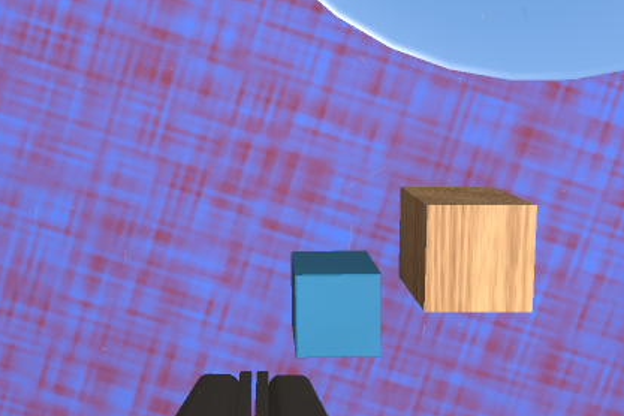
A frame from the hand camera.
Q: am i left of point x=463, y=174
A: Yes
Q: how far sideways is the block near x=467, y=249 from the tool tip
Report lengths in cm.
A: 6.5 cm right
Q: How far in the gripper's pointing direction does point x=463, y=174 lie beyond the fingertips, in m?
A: 0.103 m
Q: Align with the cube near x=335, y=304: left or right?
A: Right
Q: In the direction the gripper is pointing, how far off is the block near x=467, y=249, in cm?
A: 6.8 cm
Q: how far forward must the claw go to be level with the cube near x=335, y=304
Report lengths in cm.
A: 7.4 cm
